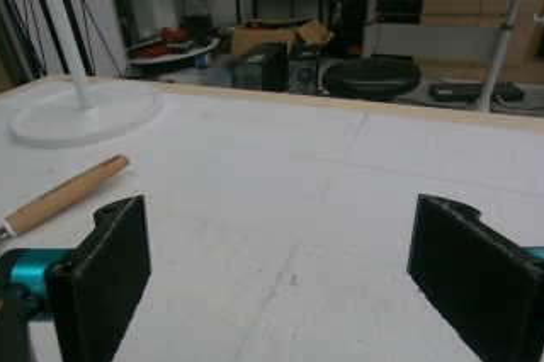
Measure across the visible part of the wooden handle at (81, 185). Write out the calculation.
Actual size ≈ 12.2 cm
Opposite edges: (6, 229), (128, 159)
Apparent size = √((128 − 6)² + (229 − 159)²) = 141 px
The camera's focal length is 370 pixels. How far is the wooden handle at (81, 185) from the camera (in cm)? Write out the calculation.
Distance = focal length × actual size ÷ apparent size = 370 × 12.2 ÷ 141 = 32.0 cm
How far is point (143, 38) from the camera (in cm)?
322.6
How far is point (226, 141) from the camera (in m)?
0.427
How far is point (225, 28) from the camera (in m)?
3.381
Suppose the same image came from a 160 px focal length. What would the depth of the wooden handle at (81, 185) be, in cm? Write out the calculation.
Distance = focal length × actual size ÷ apparent size = 160 × 12.2 ÷ 141 = 13.8 cm
